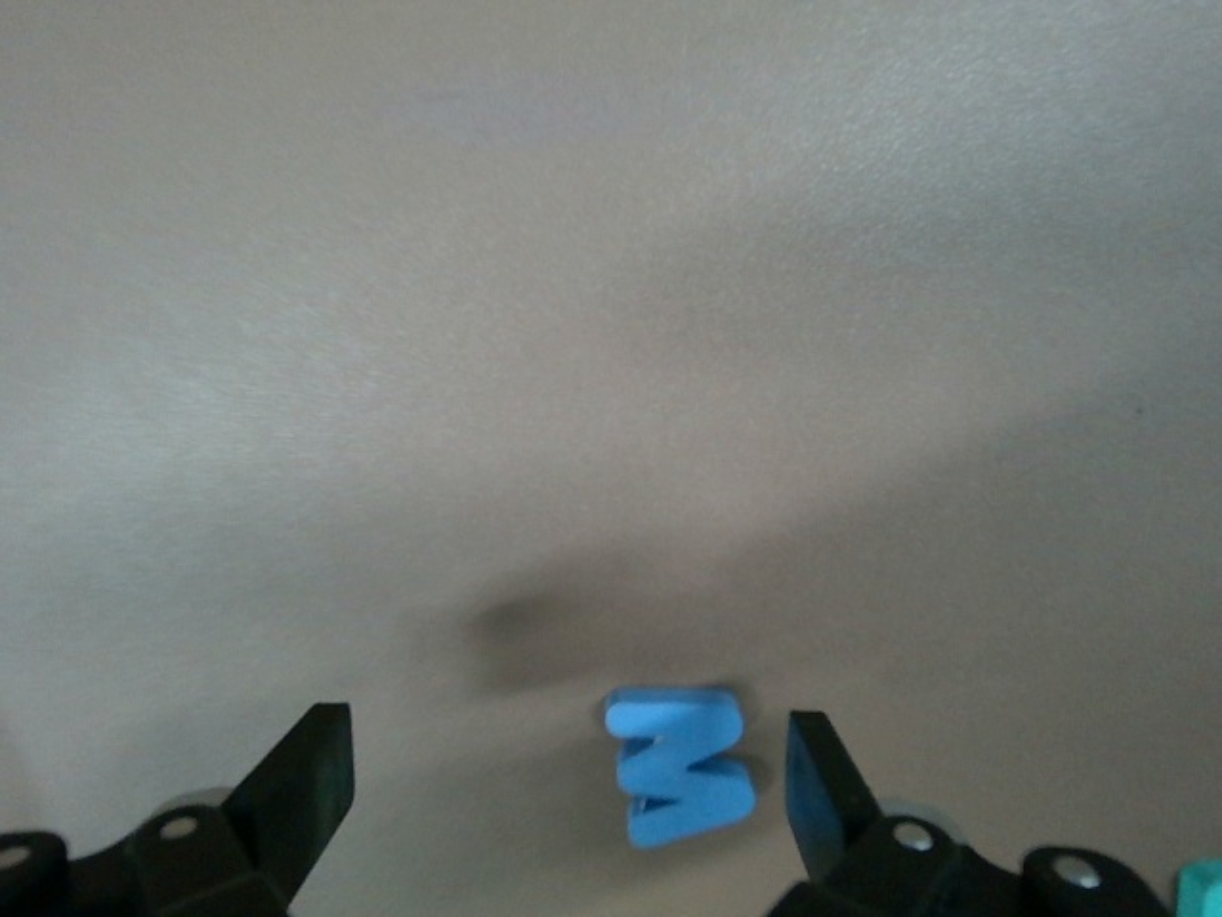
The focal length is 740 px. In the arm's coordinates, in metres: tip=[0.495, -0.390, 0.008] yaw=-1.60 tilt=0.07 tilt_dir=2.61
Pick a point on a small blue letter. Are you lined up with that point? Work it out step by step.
Small blue letter: at (678, 767)
Where the gripper would land: (577, 712)
Offset right in the image ≈ 0.024 m
Offset up in the image ≈ -0.011 m
Image right, in the arm's axes = (cos(yaw), sin(yaw)) = (cos(-1.60), sin(-1.60)) = (-0.029, -1.000)
Image up, in the arm's axes = (-sin(yaw), cos(yaw)) = (1.000, -0.029)
Move = offset right · image right + offset up · image up = 0.024 · (-0.029, -1.000) + (-0.011) · (1.000, -0.029) = (-0.012, -0.024) m
Goal = tip + move = (0.495, -0.390) + (-0.012, -0.024) = (0.483, -0.414) m
Length of the move = √((-0.012)² + (-0.024)²) = 0.027 m
Lined up (within 0.02 m)? 0.027 ≥ 0.02, so no
